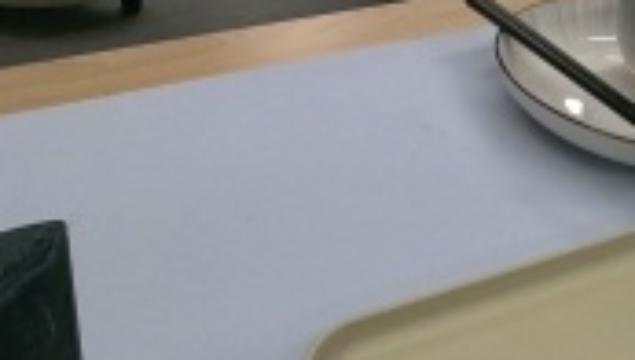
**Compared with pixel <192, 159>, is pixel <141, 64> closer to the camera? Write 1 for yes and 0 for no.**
0

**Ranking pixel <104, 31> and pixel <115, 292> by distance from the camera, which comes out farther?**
pixel <104, 31>

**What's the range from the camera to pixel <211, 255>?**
34.2 cm

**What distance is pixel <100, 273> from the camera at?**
33.3 cm

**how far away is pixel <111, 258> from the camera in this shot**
34.0 cm

